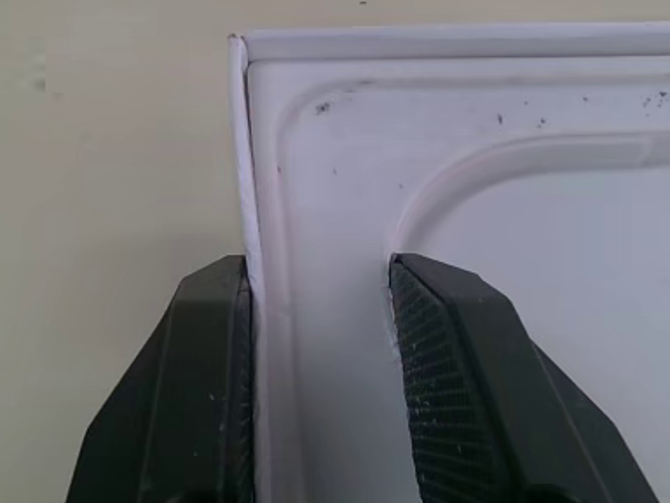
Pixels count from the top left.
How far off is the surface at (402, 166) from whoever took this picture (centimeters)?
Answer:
11.5 centimeters
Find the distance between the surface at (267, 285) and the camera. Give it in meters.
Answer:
0.101 meters
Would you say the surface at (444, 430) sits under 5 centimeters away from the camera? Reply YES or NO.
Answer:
NO
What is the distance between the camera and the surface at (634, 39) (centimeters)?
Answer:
12.6 centimeters
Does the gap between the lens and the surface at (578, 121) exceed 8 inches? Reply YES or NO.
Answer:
NO
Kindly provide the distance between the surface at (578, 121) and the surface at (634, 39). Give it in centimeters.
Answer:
1.9 centimeters
